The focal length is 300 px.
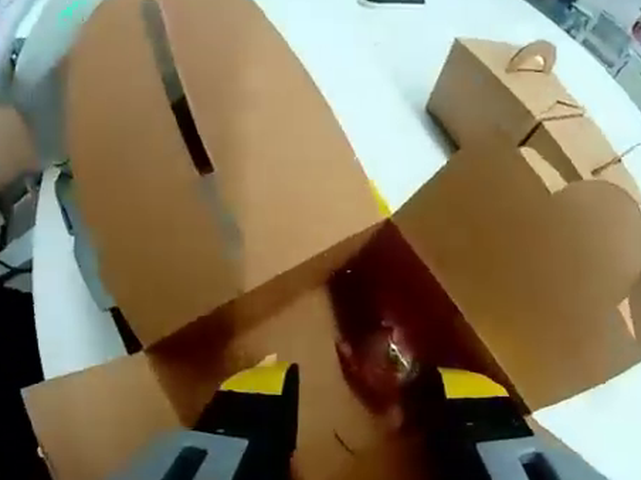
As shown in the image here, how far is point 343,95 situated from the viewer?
247 millimetres

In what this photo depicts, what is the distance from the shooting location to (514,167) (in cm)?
6.9

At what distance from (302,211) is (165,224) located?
0.041m

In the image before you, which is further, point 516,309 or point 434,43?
point 434,43

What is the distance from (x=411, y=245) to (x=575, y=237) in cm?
5.6

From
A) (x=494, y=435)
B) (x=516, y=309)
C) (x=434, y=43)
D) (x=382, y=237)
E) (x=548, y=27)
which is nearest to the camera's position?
(x=494, y=435)

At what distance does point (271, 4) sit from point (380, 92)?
24.5cm

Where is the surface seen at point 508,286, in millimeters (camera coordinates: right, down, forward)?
(58, 15, 79)

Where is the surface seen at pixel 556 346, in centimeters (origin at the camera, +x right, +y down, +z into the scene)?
(7.3, 3.5, 6.8)

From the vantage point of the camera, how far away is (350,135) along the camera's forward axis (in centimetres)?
22.7

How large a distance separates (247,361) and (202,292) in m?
0.052

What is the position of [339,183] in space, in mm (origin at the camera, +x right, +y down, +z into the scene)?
(6, -18, 95)

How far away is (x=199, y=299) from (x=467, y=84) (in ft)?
0.745

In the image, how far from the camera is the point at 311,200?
89 millimetres

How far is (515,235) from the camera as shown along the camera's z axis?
74 mm

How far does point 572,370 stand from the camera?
0.208 ft

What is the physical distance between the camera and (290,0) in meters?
0.332

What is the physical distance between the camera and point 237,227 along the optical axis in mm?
81

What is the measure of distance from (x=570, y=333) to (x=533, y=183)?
4.9 cm

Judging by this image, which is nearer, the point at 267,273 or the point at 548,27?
the point at 267,273

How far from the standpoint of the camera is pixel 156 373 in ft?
0.250

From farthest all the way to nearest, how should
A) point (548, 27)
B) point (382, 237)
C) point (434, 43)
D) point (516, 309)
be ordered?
point (548, 27) → point (434, 43) → point (382, 237) → point (516, 309)

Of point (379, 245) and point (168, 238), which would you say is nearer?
point (168, 238)
